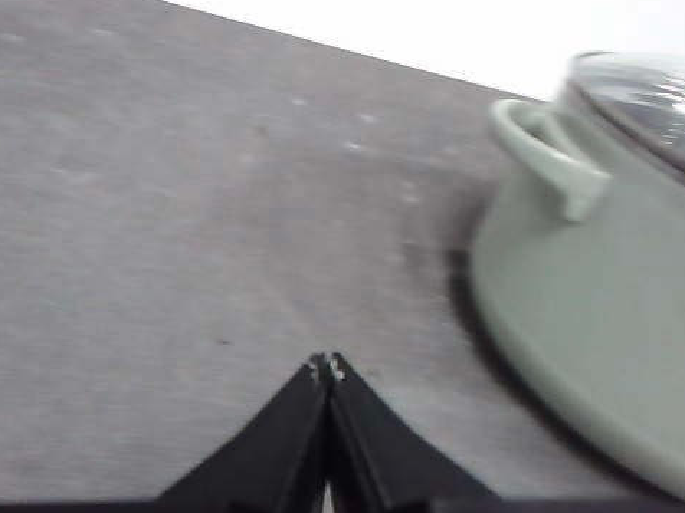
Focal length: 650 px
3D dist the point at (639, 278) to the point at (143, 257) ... 232 millimeters
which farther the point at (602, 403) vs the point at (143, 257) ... the point at (143, 257)
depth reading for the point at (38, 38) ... 526 millimeters
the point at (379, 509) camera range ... 78 millimeters
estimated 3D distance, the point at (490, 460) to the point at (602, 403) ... 54 millimeters
